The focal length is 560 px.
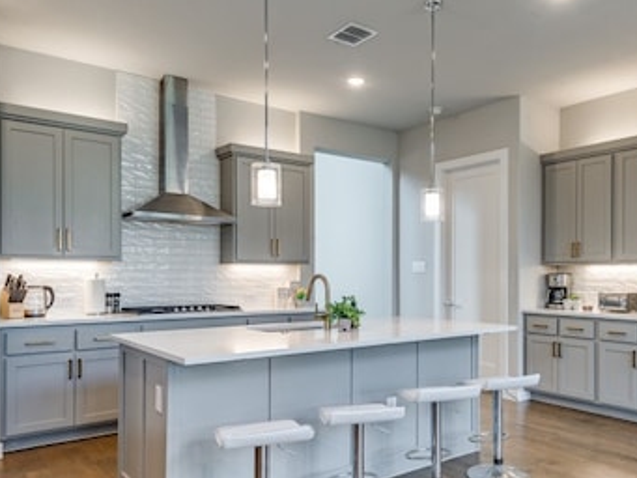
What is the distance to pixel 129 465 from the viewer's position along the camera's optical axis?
3.11m

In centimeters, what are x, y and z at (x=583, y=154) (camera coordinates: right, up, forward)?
(258, 82, 533)

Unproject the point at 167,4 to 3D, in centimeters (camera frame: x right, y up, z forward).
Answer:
(-99, 155, 398)

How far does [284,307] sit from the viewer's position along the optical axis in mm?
5761

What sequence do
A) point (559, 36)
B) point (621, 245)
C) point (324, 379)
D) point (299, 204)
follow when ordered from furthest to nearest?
point (299, 204) → point (621, 245) → point (559, 36) → point (324, 379)

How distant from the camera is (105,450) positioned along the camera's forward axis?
13.6ft

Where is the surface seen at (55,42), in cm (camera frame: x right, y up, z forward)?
(-202, 151, 469)

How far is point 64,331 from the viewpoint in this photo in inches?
169

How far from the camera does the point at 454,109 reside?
6.07 meters

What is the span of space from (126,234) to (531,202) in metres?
3.92

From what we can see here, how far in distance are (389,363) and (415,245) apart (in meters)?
3.50

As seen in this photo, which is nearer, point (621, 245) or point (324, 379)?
point (324, 379)

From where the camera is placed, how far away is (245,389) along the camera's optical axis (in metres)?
2.88

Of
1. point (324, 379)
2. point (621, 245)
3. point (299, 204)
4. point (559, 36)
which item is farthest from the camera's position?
point (299, 204)

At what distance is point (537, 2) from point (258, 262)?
3367mm

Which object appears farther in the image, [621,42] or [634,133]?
[634,133]

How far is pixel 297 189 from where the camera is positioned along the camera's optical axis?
5997mm

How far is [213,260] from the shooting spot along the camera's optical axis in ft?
18.8

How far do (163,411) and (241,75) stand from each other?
3.48 metres

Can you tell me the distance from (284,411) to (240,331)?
26.4 inches

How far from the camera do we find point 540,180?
5728 millimetres

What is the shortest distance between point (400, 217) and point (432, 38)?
9.50ft

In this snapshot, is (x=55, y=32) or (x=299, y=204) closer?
(x=55, y=32)
